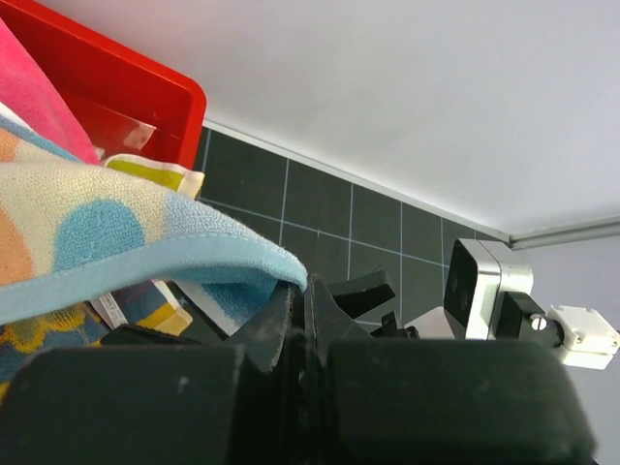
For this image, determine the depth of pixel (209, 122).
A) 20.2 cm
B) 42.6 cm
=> B
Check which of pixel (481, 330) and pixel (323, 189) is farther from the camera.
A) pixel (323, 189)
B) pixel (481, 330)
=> A
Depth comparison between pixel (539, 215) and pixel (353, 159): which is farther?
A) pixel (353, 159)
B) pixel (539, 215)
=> B
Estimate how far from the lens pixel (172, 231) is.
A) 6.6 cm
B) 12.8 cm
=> B
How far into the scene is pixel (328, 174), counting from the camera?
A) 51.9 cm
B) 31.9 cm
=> A
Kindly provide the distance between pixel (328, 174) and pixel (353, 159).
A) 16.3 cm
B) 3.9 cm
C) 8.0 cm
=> B
